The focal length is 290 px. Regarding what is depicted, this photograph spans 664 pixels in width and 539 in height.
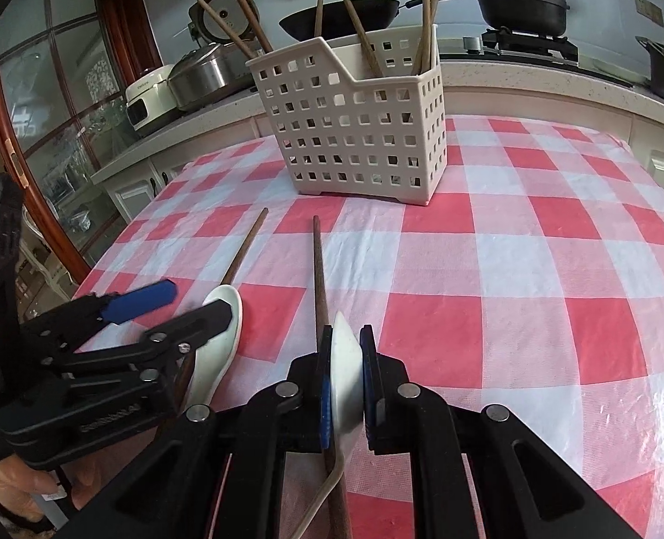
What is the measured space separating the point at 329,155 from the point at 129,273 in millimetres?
271

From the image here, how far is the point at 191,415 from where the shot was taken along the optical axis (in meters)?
0.07

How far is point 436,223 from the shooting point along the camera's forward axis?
0.21 meters

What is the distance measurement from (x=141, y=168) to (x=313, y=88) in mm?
741

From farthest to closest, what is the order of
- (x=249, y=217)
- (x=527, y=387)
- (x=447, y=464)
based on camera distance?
1. (x=249, y=217)
2. (x=527, y=387)
3. (x=447, y=464)

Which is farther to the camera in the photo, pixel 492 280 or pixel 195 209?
pixel 195 209

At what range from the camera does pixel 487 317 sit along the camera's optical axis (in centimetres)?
14.1

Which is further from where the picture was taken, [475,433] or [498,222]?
[498,222]

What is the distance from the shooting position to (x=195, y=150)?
573mm

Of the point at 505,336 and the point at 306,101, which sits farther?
the point at 306,101

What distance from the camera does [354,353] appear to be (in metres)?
0.10

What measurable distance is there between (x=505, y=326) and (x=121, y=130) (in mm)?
1697

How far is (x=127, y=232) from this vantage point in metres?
0.39

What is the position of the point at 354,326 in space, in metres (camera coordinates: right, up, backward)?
(0.013, -0.032, -0.160)

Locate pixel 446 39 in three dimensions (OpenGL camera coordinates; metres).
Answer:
(0.363, 0.753, -0.649)

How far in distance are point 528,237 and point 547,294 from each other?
0.175 feet

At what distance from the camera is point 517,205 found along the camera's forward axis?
0.646 ft

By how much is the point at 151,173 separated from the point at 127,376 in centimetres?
80.7

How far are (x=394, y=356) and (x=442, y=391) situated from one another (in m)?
0.03

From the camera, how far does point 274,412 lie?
0.231 ft

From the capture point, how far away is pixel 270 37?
79.3 centimetres

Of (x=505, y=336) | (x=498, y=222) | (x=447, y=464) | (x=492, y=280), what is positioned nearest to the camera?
(x=447, y=464)

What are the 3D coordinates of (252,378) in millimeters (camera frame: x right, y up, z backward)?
(-46, -63, -152)
